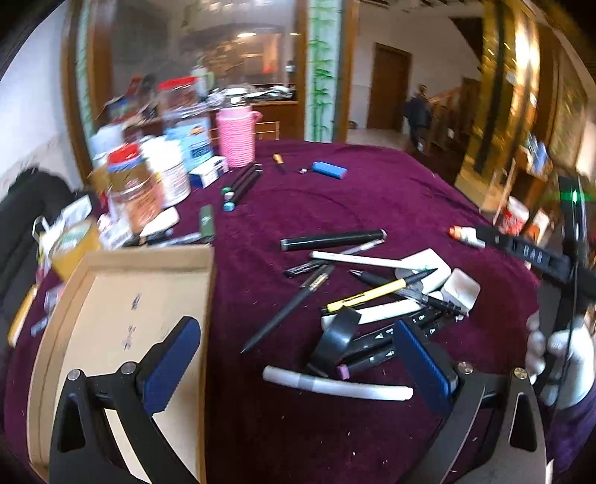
Give an estimate of the distance between point column 225, row 406 and point column 330, row 430. I need it in m.
0.086 metres
Point column 289, row 222 vs point column 225, row 406: is the first one nearer the camera? True or false?
false
Estimate how far from the lens point column 384, row 93 is. I need it in m.
3.671 metres
How far off is point column 289, row 222 from point column 434, row 162 in m?
2.917 metres
depth of point column 434, row 303
I need it in m.
0.196 metres
I'd like the distance from the camera to point column 330, row 430. I need it in m.
0.136 metres
